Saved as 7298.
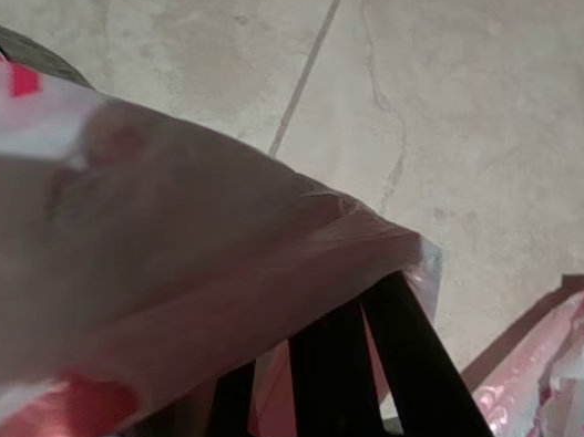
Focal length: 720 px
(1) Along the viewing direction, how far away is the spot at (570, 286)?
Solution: ~15.7 inches
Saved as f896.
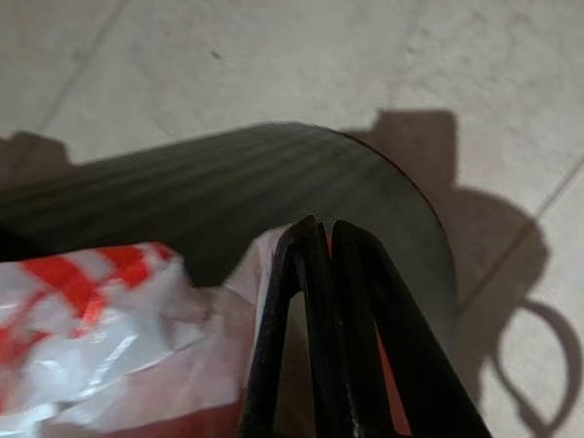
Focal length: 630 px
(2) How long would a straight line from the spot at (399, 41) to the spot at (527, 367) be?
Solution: ~8.5 inches
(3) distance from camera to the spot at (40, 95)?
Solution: ~17.7 inches
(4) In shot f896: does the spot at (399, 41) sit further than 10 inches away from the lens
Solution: yes
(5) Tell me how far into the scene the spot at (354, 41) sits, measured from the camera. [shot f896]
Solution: ~15.9 inches
